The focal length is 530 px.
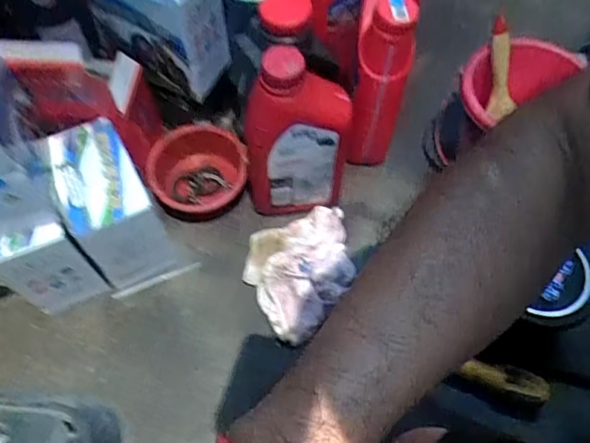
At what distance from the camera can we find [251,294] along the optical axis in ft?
1.99

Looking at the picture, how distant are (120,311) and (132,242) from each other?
0.11m

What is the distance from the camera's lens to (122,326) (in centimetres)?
58.8

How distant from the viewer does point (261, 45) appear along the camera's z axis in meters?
0.53

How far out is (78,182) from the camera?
513 millimetres

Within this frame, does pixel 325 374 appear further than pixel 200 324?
No

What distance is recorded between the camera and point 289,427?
203mm

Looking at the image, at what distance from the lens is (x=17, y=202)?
0.44 meters

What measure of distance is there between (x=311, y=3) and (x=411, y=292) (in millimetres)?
366

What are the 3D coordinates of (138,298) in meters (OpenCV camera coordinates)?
(-0.178, 0.088, 0.602)

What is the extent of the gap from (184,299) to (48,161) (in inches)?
8.13

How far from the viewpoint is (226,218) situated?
0.66 metres

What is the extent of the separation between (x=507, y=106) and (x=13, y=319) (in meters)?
0.65

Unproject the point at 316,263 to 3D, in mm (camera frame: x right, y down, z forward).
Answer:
(24, 48, 601)

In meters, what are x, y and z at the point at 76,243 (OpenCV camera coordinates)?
(-0.207, 0.021, 0.500)

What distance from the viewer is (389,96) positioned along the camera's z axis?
0.62m

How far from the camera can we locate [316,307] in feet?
1.87

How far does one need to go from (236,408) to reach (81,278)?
21.2 cm

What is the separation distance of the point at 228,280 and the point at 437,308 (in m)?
0.41

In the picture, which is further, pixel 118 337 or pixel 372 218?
pixel 372 218

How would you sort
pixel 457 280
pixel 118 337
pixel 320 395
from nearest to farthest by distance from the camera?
1. pixel 320 395
2. pixel 457 280
3. pixel 118 337

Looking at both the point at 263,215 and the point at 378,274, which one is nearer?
the point at 378,274

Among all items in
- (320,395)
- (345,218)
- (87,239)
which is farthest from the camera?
(345,218)
